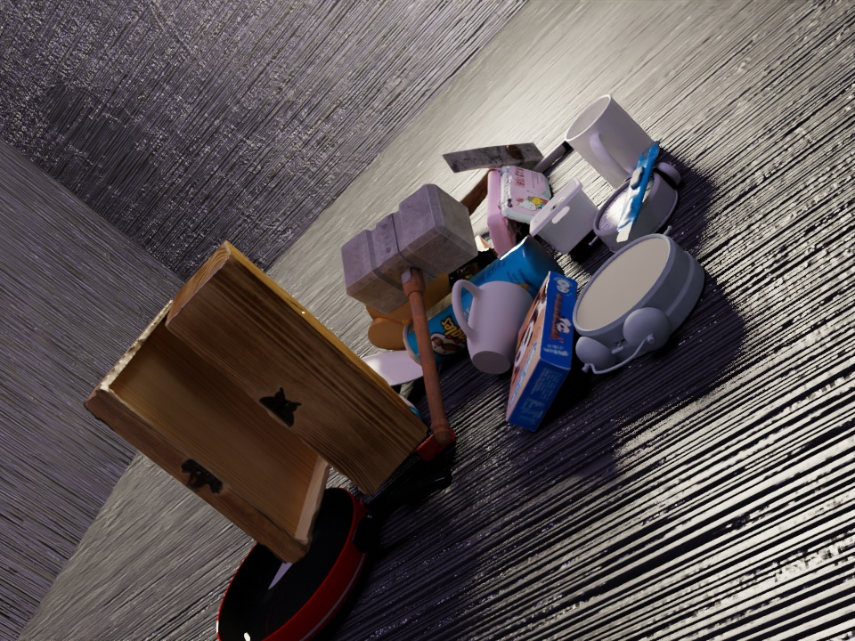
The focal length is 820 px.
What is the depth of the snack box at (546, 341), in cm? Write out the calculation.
Opposite edges: (559, 273), (530, 430)
True size parallel to the image plane ~ 15.9 cm
Size in pixels = sqrt((559 - 530)**2 + (430 - 273)**2) = 160 px
Depth = focal length * true size / size in pixels = 820 * 15.9 / 160 = 81.5 cm
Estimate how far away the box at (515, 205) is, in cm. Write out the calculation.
Opposite edges: (503, 166), (503, 254)
True size parallel to the image plane ~ 12.8 cm
Size in pixels = 254 - 166 = 88 px
Depth = focal length * true size / size in pixels = 820 * 12.8 / 88 = 119.3 cm
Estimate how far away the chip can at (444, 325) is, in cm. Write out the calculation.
Opposite edges: (410, 356), (548, 251)
True size parallel to the image plane ~ 21.7 cm
Size in pixels = sqrt((548 - 410)**2 + (356 - 251)**2) = 173 px
Depth = focal length * true size / size in pixels = 820 * 21.7 / 173 = 102.9 cm
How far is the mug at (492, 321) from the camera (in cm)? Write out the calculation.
Opposite edges: (493, 281), (493, 374)
True size parallel to the image plane ~ 10.5 cm
Size in pixels = 374 - 281 = 93 px
Depth = focal length * true size / size in pixels = 820 * 10.5 / 93 = 92.6 cm
